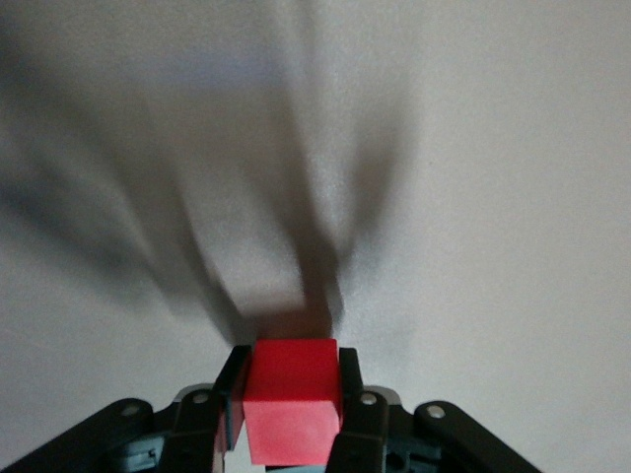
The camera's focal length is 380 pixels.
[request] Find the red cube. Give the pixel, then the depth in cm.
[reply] x=291, y=397, 13.4 cm
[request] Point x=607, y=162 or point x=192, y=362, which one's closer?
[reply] Point x=607, y=162
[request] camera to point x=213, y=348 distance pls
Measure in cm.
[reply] 16.7 cm
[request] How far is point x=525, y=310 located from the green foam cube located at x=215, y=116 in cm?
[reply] The camera can't see the green foam cube from here.
